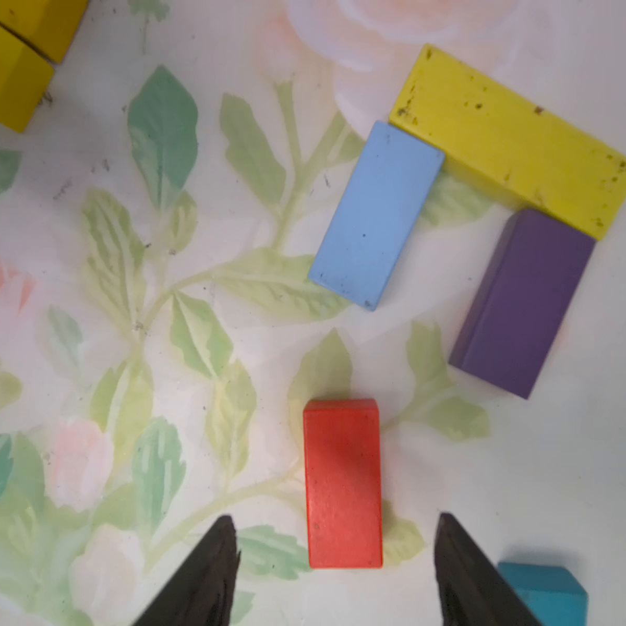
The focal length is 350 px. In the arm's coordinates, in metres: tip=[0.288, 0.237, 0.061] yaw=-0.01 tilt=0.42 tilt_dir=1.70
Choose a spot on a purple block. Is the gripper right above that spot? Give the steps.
Purple block: pixel (523, 304)
Going straight down, the gripper lands at: (342, 464)
Gap right in the image ≈ 0.065 m
Gap up in the image ≈ 0.057 m
Image right, in the arm's axes = (cos(yaw), sin(yaw)) = (cos(-0.01), sin(-0.01)) = (1.000, -0.010)
Image up, in the arm's axes = (-sin(yaw), cos(yaw)) = (0.010, 1.000)
Move = gap right × image right + gap up × image up = 0.065 × (1.000, -0.010) + 0.057 × (0.010, 1.000) = (0.066, 0.056) m
Goal = tip + move = (0.288, 0.237) + (0.066, 0.056) = (0.354, 0.293) m
Distance to move = √(0.066² + 0.056²) = 0.087 m
Lined up (within 0.02 m)? 0.087 ≥ 0.02, so no
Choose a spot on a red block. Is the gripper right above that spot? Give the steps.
Red block: pixel (345, 482)
Going straight down, the gripper lands at: (342, 464)
Gap right in the image ≈ 0.001 m
Gap up in the image ≈ -0.006 m
Image right, in the arm's axes = (cos(yaw), sin(yaw)) = (cos(-0.01), sin(-0.01)) = (1.000, -0.010)
Image up, in the arm's axes = (-sin(yaw), cos(yaw)) = (0.010, 1.000)
Move = gap right × image right + gap up × image up = 0.001 × (1.000, -0.010) + (-0.006) × (0.010, 1.000) = (0.001, -0.006) m
Goal = tip + move = (0.288, 0.237) + (0.001, -0.006) = (0.289, 0.231) m
Distance to move = √(0.001² + (-0.006)²) = 0.006 m
Lined up (within 0.02 m)? 0.006 < 0.02, so yes
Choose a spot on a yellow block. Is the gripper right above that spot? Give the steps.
Yellow block: pixel (515, 140)
Going straight down, the gripper lands at: (342, 464)
Gap right in the image ≈ 0.061 m
Gap up in the image ≈ 0.112 m
Image right, in the arm's axes = (cos(yaw), sin(yaw)) = (cos(-0.01), sin(-0.01)) = (1.000, -0.010)
Image up, in the arm's axes = (-sin(yaw), cos(yaw)) = (0.010, 1.000)
Move = gap right × image right + gap up × image up = 0.061 × (1.000, -0.010) + 0.112 × (0.010, 1.000) = (0.062, 0.111) m
Goal = tip + move = (0.288, 0.237) + (0.062, 0.111) = (0.350, 0.348) m
Distance to move = √(0.062² + 0.111²) = 0.127 m
Lined up (within 0.02 m)? 0.127 ≥ 0.02, so no
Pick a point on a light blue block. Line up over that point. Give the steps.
Light blue block: pixel (375, 215)
Going straight down, the gripper lands at: (342, 464)
Gap right in the image ≈ 0.011 m
Gap up in the image ≈ 0.087 m
Image right, in the arm's axes = (cos(yaw), sin(yaw)) = (cos(-0.01), sin(-0.01)) = (1.000, -0.010)
Image up, in the arm's axes = (-sin(yaw), cos(yaw)) = (0.010, 1.000)
Move = gap right × image right + gap up × image up = 0.011 × (1.000, -0.010) + 0.087 × (0.010, 1.000) = (0.012, 0.087) m
Goal = tip + move = (0.288, 0.237) + (0.012, 0.087) = (0.300, 0.324) m
Distance to move = √(0.012² + 0.087²) = 0.088 m
Lined up already (within 0.02 m)? 0.088 ≥ 0.02, so no
